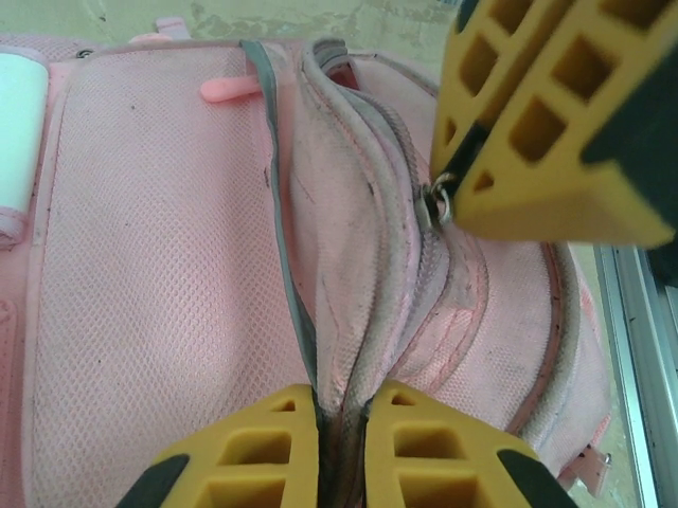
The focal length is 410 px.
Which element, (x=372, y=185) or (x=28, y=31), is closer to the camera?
(x=372, y=185)

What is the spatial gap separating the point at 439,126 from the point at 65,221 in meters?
0.134

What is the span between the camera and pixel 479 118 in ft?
0.273

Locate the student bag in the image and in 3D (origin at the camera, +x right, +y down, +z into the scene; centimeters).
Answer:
(159, 264), at (-5.7, 0.4, 13.4)

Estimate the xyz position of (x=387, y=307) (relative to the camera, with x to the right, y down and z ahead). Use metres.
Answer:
(0.010, 0.011, 0.079)

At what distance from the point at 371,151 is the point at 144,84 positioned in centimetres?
14.8

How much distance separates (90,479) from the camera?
0.349ft

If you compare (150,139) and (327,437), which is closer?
(327,437)

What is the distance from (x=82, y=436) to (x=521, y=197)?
124 millimetres

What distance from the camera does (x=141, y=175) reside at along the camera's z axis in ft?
0.508

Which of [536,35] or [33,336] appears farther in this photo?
[33,336]

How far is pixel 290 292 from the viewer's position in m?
0.128

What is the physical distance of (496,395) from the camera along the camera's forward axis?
0.099 m

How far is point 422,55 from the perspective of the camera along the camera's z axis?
424 millimetres

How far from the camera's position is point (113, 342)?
0.400 feet

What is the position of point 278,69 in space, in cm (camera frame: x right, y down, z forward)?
(-2.4, -7.6, 17.1)

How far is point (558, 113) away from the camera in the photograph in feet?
0.222
